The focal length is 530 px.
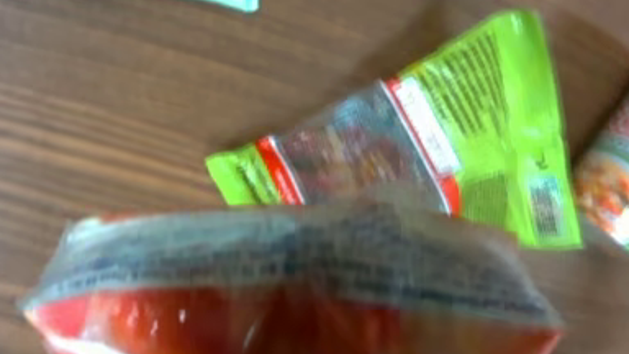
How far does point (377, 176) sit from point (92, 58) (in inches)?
5.94

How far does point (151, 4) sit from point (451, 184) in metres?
0.172

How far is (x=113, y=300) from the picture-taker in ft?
0.199

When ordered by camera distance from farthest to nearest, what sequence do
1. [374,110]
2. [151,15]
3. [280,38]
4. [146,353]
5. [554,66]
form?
[554,66] → [374,110] → [280,38] → [151,15] → [146,353]

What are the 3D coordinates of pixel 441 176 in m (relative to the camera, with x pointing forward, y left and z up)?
(0.281, -0.066, 0.000)

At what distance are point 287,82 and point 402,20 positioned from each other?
0.069 m

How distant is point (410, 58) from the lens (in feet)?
0.931

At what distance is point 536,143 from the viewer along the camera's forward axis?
0.956 feet

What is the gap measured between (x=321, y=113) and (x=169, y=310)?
0.219 metres

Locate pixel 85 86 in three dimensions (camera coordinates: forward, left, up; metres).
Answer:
(0.230, 0.100, 0.040)

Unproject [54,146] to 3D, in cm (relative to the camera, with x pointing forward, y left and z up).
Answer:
(23.2, 11.5, 1.3)

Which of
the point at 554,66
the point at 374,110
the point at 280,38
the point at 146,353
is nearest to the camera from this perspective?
the point at 146,353

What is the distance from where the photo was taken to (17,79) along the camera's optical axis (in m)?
0.220

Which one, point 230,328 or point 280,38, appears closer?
point 230,328

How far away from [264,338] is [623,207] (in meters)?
0.288

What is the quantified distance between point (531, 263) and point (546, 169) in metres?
0.086

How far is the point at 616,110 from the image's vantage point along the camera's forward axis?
1.138 feet

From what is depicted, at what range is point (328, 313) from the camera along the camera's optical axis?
0.064 meters

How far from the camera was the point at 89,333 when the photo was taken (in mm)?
60

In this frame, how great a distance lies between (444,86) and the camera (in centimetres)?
27.0

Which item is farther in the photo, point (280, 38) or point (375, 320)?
point (280, 38)

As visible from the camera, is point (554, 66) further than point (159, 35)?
Yes

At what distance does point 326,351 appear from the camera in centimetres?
6.4
